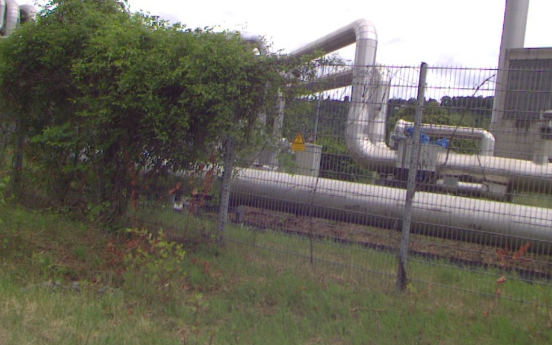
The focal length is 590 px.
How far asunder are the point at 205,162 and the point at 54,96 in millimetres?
3451

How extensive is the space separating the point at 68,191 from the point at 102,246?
1.95 meters

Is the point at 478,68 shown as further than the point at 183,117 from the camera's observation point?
No

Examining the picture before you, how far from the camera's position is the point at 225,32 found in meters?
7.68

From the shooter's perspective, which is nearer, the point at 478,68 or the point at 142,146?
the point at 478,68

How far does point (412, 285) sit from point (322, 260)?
1.45 meters

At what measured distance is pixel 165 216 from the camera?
29.5 ft

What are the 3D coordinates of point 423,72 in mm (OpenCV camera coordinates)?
(1580, -1025, 6301)

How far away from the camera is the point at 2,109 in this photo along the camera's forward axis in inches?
398

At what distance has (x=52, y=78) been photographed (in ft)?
31.2

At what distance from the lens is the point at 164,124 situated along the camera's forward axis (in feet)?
28.3

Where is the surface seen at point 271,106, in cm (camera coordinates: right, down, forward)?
(-4, -82, 765)

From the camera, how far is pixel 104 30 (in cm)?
879

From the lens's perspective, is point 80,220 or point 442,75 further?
point 80,220

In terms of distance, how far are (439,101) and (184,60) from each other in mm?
3982

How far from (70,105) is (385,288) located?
246 inches

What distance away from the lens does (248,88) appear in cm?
741

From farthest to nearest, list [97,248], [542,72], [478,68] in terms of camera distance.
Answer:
[97,248]
[478,68]
[542,72]

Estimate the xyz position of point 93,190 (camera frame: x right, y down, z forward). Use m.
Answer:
(-2.74, 0.27, 9.05)

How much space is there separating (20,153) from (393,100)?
276 inches

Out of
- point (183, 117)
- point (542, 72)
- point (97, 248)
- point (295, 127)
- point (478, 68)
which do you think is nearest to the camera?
point (542, 72)

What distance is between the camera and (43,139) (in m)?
9.34

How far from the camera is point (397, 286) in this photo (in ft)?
21.3
